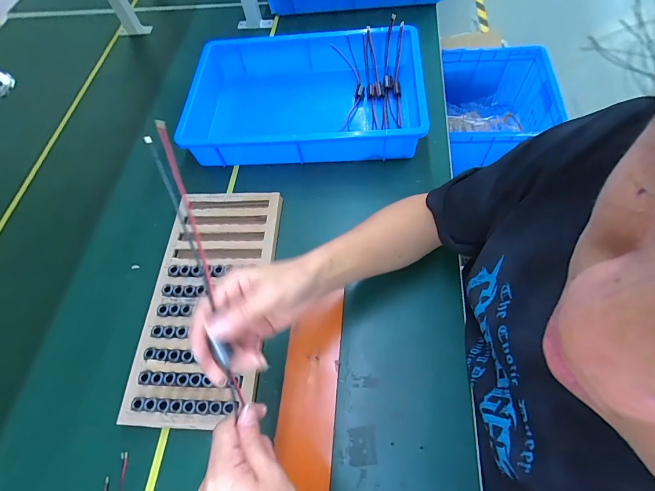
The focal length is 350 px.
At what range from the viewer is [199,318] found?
0.311 meters

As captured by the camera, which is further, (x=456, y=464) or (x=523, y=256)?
(x=456, y=464)

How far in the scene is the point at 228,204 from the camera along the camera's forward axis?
1.913 ft

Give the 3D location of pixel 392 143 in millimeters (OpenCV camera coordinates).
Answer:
(109, -169, 577)

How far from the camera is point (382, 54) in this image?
690 millimetres

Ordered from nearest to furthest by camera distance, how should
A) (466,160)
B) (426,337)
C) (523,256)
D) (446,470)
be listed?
1. (523,256)
2. (446,470)
3. (426,337)
4. (466,160)

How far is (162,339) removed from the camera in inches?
18.96

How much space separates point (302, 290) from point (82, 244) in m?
0.489

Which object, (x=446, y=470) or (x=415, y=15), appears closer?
(x=446, y=470)

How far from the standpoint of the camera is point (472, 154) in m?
1.044

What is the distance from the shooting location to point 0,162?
2.783 feet

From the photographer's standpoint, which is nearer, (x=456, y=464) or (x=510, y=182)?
(x=510, y=182)

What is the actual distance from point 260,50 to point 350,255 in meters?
0.527

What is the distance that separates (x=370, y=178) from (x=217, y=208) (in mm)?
274

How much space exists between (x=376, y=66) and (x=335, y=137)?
0.812 feet

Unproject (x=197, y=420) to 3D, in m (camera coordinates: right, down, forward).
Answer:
(-0.163, 0.221, 0.437)

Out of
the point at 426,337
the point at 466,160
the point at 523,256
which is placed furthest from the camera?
the point at 466,160

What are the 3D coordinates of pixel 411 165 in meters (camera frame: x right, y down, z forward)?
(0.152, -0.144, 0.625)

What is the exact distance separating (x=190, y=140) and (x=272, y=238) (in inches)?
8.52

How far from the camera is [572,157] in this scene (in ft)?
0.921

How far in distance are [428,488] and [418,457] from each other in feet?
0.102

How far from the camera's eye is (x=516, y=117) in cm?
121.6

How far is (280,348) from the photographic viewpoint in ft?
1.567
